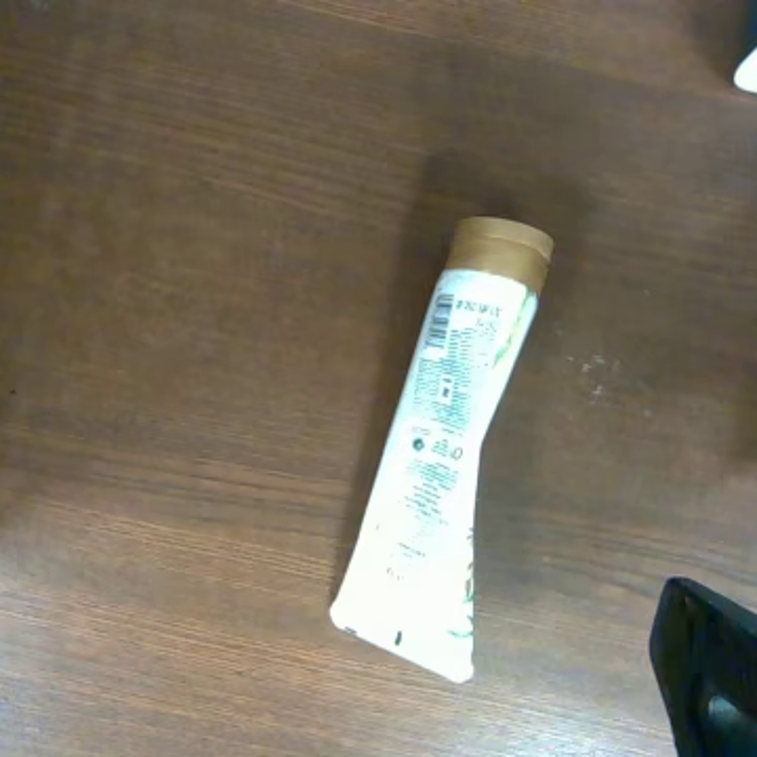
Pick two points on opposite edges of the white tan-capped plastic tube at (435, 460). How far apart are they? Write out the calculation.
True size ≈ 21.0 cm
Endpoints: (399, 654), (481, 220)
Apparent size = √((481 − 399)² + (654 − 220)²) = 442 px
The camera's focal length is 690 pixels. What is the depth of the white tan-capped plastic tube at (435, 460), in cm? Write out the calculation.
Depth = focal length × true size ÷ apparent size = 690 × 21.0 ÷ 442 = 32.8 cm
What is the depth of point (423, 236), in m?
0.358
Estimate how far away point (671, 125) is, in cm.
36.2
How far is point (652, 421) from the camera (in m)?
0.360
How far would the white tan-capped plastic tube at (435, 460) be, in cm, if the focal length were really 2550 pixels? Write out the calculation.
Depth = focal length × true size ÷ apparent size = 2550 × 21.0 ÷ 442 = 121.2 cm
